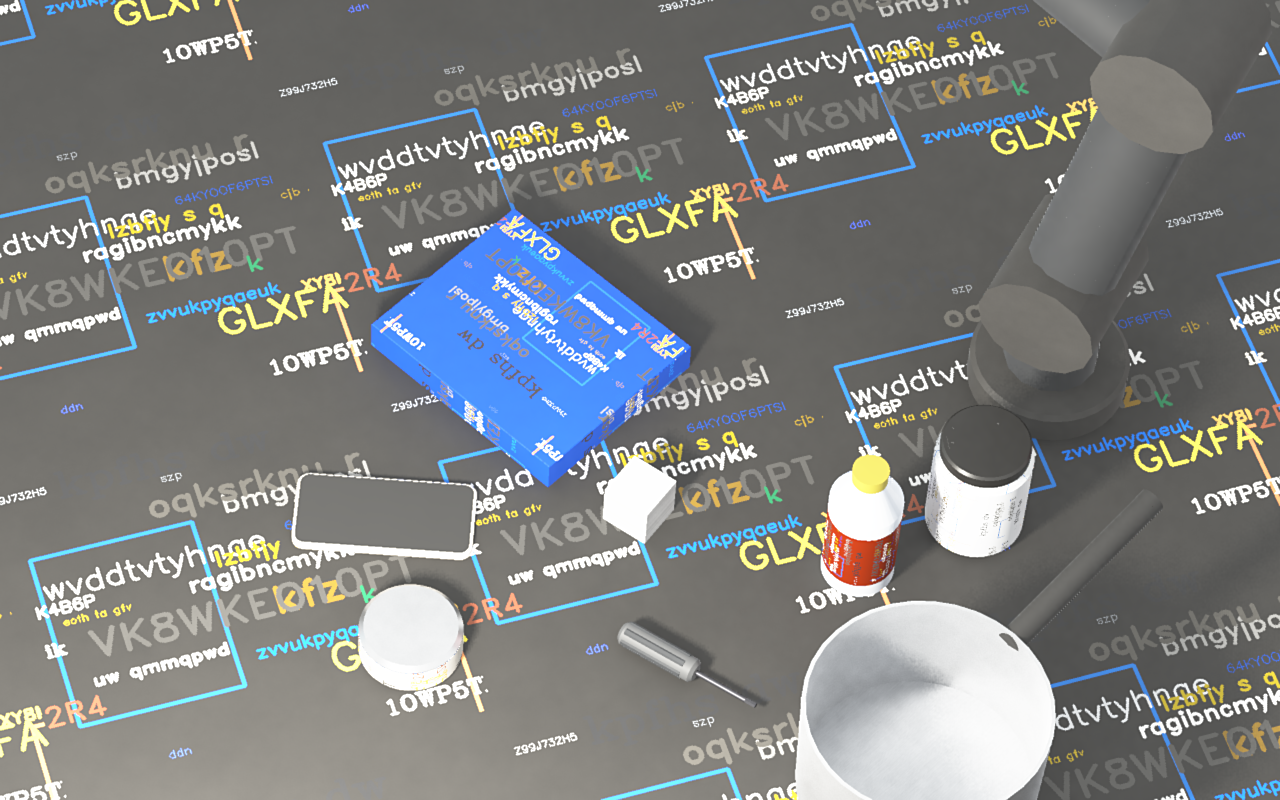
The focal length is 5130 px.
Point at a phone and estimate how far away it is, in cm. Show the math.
Position in the image: (384, 516)
Edge pixels: (295, 510), (473, 522)
Size in the image = sqrt((473 - 295)^2 + (522 - 510)^2) = 178 px
Real size: about 14.7 cm
Distance = focal length * real size / size in the image = 5130 * 14.7 / 178 = 423.7 cm
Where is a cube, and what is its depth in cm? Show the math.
Position in the image: (639, 499)
Edge pixels: (621, 529), (657, 470)
Size in the image = sqrt((657 - 621)^2 + (529 - 470)^2) = 69 px
Real size: about 5.8 cm
Distance = focal length * real size / size in the image = 5130 * 5.8 / 69 = 431.2 cm
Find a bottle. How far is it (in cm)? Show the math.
Position in the image: (862, 528)
Edge pixels: (826, 520), (899, 530)
Size in the image = sqrt((899 - 826)^2 + (530 - 520)^2) = 74 px
Real size: about 6.0 cm
Distance = focal length * real size / size in the image = 5130 * 6.0 / 74 = 415.9 cm
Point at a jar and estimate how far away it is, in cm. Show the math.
Position in the image: (979, 481)
Edge pixels: (965, 554), (993, 406)
Size in the image = sqrt((993 - 965)^2 + (554 - 406)^2) = 151 px
Real size: about 12.9 cm
Distance = focal length * real size / size in the image = 5130 * 12.9 / 151 = 438.3 cm
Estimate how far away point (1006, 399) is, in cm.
429.9
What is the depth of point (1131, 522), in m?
4.107
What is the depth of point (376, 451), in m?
4.283
